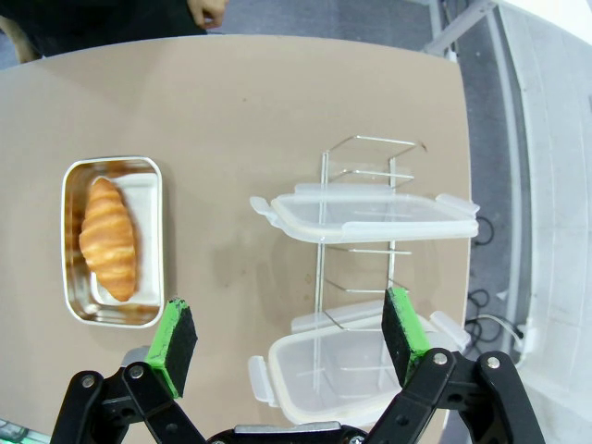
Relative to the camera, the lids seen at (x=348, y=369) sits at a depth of 39.6 centimetres.
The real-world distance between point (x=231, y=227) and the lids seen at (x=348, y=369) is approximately 22.9 centimetres.
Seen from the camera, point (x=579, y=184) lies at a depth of 109.0 centimetres.
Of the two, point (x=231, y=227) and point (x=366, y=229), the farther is point (x=231, y=227).
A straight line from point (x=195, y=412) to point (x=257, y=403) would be 8.3 centimetres long.
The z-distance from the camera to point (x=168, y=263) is 38.3 centimetres.
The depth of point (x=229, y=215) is 39.2 centimetres.
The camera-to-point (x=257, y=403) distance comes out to 38.4 centimetres.
